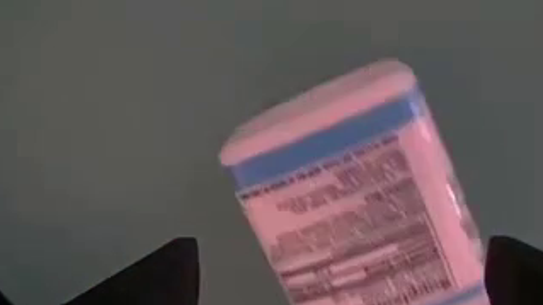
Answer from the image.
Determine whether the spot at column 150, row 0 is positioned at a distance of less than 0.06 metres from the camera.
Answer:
No.
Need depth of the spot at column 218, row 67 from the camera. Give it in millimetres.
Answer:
156 millimetres.
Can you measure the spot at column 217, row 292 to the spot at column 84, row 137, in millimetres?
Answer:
64 millimetres.
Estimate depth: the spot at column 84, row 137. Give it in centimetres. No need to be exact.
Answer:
17 centimetres.
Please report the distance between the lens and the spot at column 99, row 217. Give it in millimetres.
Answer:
174 millimetres.
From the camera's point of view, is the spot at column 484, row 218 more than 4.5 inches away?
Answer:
Yes.
